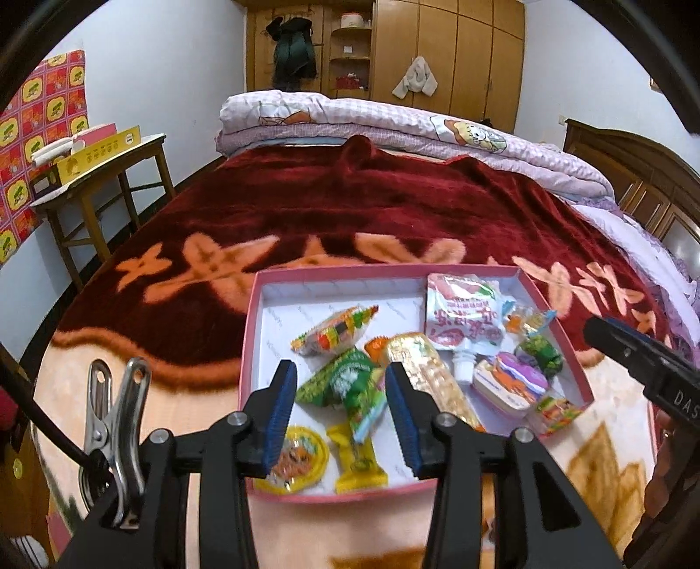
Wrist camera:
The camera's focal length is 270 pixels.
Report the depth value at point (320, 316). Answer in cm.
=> 23 cm
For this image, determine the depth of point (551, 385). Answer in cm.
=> 18 cm
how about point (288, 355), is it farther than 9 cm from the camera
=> yes
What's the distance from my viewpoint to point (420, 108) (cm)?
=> 206 cm
